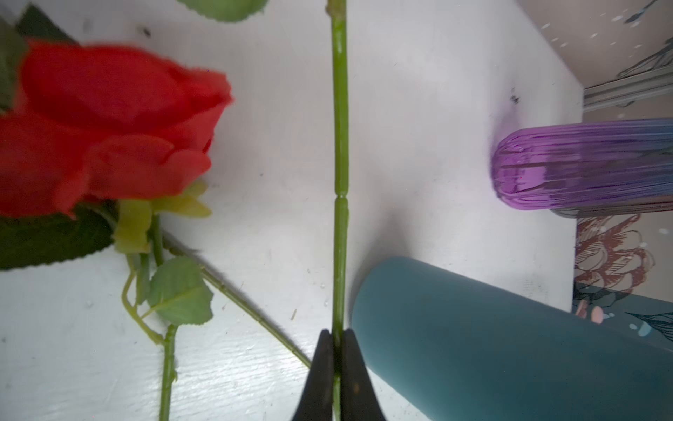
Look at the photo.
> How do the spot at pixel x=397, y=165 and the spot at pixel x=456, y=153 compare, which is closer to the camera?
The spot at pixel x=397, y=165.
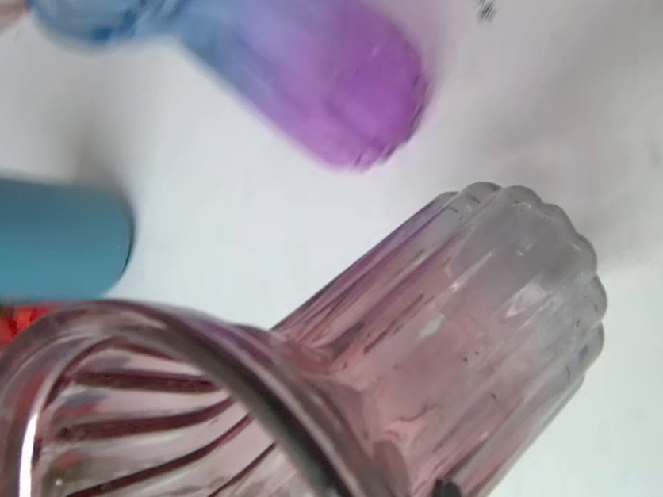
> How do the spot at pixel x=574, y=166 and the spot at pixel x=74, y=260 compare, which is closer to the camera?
The spot at pixel x=574, y=166.
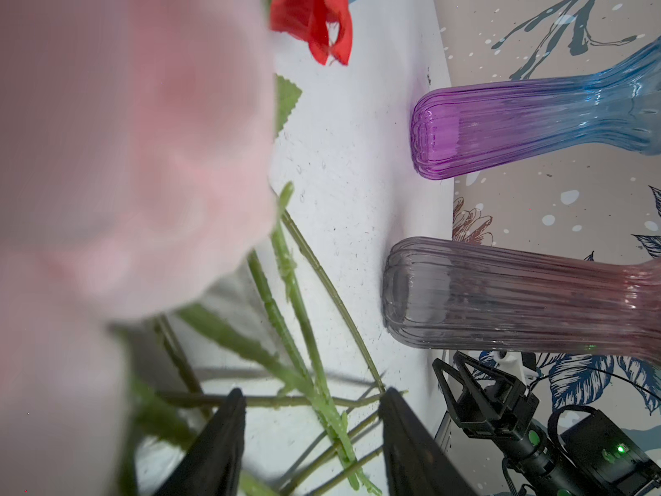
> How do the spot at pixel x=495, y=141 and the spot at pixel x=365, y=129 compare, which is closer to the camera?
The spot at pixel x=365, y=129.
